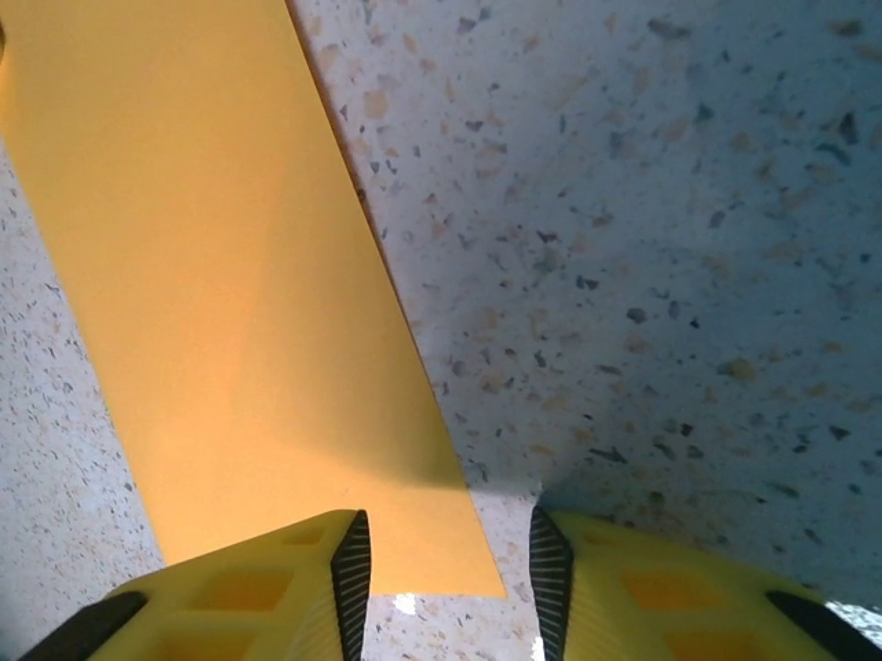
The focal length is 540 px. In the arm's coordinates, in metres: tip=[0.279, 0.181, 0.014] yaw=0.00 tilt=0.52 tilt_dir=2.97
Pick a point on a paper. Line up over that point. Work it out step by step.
Paper: pixel (172, 148)
Going straight down, the gripper lands at: (471, 509)
Gap right in the picture ≈ -0.066 m
Gap up in the picture ≈ 0.063 m
Picture right, in the arm's axes = (cos(yaw), sin(yaw)) = (cos(0.00), sin(0.00)) = (1.000, 0.000)
Picture up, in the arm's axes = (-sin(yaw), cos(yaw)) = (0.000, 1.000)
Move = gap right × picture right + gap up × picture up = -0.066 × (1.000, 0.000) + 0.063 × (0.000, 1.000) = (-0.066, 0.063) m
Goal = tip + move = (0.279, 0.181) + (-0.066, 0.063) = (0.213, 0.244) m
Distance to move = √((-0.066)² + 0.063²) = 0.091 m
Lined up to begin with (within 0.02 m)? 0.091 ≥ 0.02, so no
